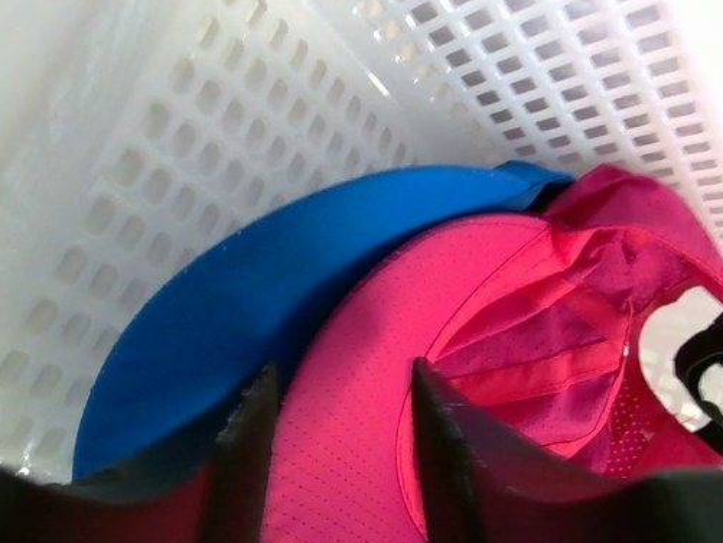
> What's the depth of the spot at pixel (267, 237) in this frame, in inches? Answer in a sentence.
The distance from the camera to the spot at pixel (267, 237) is 4.6 in.
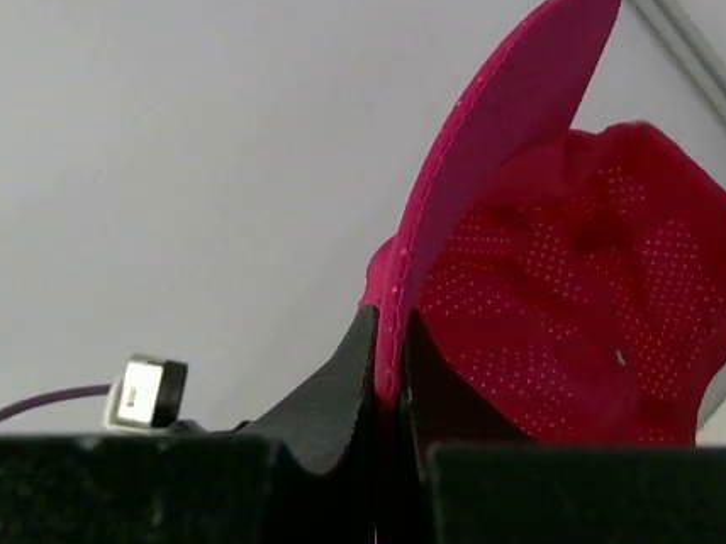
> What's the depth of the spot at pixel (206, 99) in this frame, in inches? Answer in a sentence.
The distance from the camera to the spot at pixel (206, 99) is 23.3 in.
